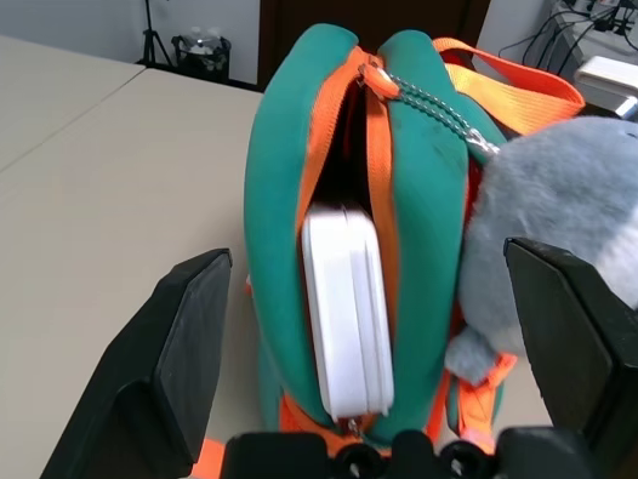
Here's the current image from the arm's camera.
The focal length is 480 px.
farther from camera: the point at (129, 197) or the point at (376, 247)? Use a full sentence.
Out of the point at (129, 197) and the point at (376, 247), the one further from the camera is the point at (129, 197).
Need to know how much deeper the point at (39, 359) is than the point at (205, 358). Use a full sentence.
From the viewpoint, the point at (39, 359) is farther than the point at (205, 358) by approximately 9.4 inches.
ok so the point at (318, 401) and the point at (53, 142), which one is further away from the camera in this shot
Use a full sentence.
Of the point at (318, 401) and the point at (53, 142), the one farther from the camera is the point at (53, 142).
Measure the straight-line distance from the case seen at (346, 306) to the point at (53, 142). Use a full sentence.
The distance of the case seen at (346, 306) from the point at (53, 142) is about 20.0 inches.
What's the distance to the case seen at (346, 306) from the camera position? Use a full sentence.
From the lens, the case seen at (346, 306) is about 7.1 inches away.
Estimate how far from the lens the point at (359, 313) is. Use a full sentence.
Looking through the camera, the point at (359, 313) is about 7.1 inches away.
Length of the straight line joining the point at (39, 359) and the point at (205, 358)? Use a full sentence.
The point at (205, 358) lies at a distance from the point at (39, 359) of about 11.8 inches.
